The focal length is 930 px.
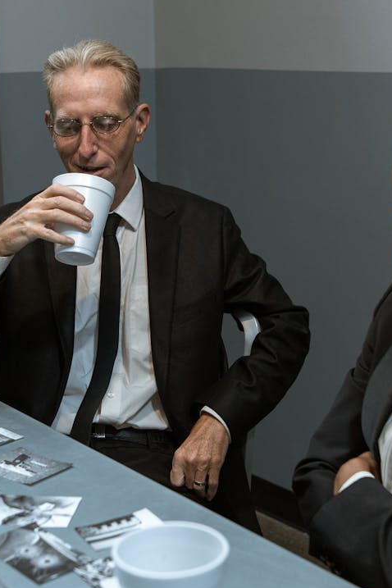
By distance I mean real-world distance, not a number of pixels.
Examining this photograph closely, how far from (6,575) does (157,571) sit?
0.32 m

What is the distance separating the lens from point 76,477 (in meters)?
1.41

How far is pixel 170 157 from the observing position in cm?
327

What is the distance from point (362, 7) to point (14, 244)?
1318 mm

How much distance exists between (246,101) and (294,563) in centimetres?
203

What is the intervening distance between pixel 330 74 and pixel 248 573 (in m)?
1.85

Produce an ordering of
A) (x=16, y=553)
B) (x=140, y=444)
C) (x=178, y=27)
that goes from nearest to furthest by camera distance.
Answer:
(x=16, y=553), (x=140, y=444), (x=178, y=27)

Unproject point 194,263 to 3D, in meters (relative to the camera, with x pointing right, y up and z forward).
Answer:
(0.00, 0.07, 2.05)

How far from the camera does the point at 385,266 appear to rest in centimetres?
260

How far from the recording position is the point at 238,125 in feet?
9.81

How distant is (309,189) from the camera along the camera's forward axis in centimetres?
279

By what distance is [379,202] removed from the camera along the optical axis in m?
2.59

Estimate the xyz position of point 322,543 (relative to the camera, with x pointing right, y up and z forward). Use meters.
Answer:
(0.18, -0.35, 1.30)

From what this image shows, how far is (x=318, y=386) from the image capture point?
2.86 meters

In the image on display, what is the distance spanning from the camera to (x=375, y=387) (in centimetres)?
143

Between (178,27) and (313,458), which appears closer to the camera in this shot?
(313,458)

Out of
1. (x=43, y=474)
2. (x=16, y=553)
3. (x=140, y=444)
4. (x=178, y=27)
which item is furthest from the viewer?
(x=178, y=27)

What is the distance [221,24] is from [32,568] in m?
2.22

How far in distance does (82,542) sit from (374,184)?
1659mm

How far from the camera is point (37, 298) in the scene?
1.98m

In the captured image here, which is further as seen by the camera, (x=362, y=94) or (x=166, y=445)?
(x=362, y=94)

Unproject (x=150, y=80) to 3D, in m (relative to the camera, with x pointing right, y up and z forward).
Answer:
(-0.16, 0.75, 3.28)

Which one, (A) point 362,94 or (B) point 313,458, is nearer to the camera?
(B) point 313,458
